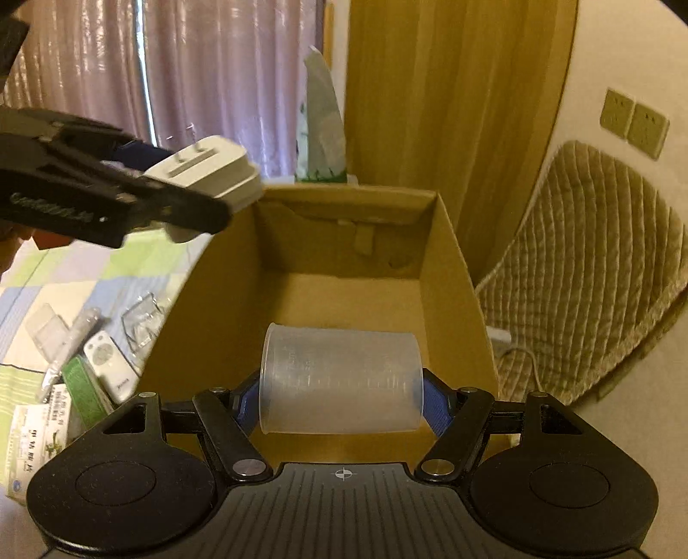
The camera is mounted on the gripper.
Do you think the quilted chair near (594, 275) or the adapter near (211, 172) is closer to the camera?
The adapter.
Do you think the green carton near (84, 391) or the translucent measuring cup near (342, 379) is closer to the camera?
The translucent measuring cup.
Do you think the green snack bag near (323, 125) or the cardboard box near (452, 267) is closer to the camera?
The cardboard box.
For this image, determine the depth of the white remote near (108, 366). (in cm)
Somewhere near 28.6 centimeters.
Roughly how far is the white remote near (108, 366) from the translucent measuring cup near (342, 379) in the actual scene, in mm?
They're about 316 millimeters apart.
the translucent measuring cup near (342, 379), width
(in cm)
About 4.4 centimeters.
